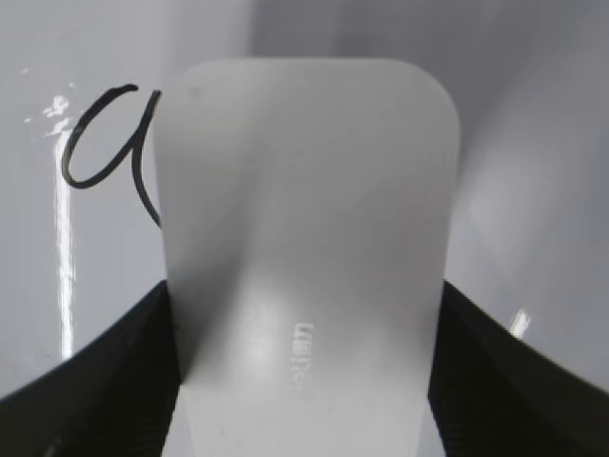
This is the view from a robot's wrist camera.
### what depth is the eraser at (304, 248) at
Measure in m. A rough figure will do. Reply in plain English.
From the lens, the eraser at (304, 248) is about 0.10 m away.

### distance from the eraser at (304, 248) to the surface at (158, 119), in m? A rough figure will do. Reply in plain English.
Between the eraser at (304, 248) and the surface at (158, 119), the distance is 0.04 m.

### Camera-to-surface at (123, 61) range, in m? A rough figure will do. Reply in plain English.
The distance between the lens and the surface at (123, 61) is 0.16 m.

### what is distance between the surface at (497, 325) and the surface at (265, 182)
Measure in m. A rough figure will do. Reply in plain English.
Between the surface at (497, 325) and the surface at (265, 182), the distance is 0.06 m.

